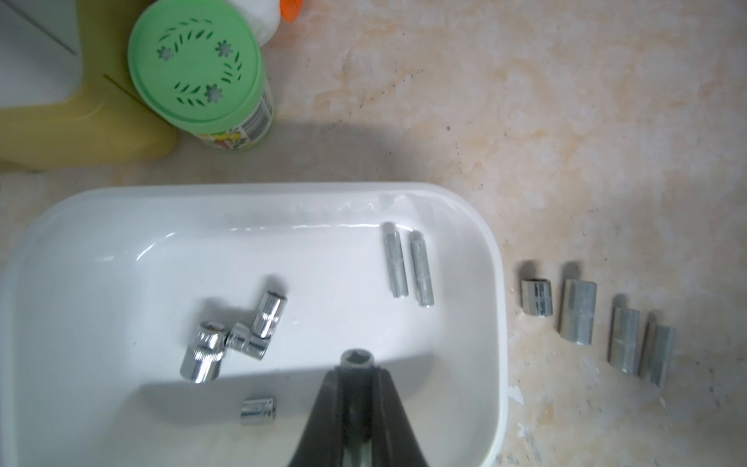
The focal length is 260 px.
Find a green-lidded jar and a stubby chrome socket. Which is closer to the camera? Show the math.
Green-lidded jar: at (193, 54), depth ≈ 14.1 cm
Stubby chrome socket: at (206, 351), depth ≈ 16.6 cm
Comparison: 14.1 < 16.6
Answer: green-lidded jar
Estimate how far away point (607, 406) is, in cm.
22.5
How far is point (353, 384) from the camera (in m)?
0.084
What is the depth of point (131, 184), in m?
0.182
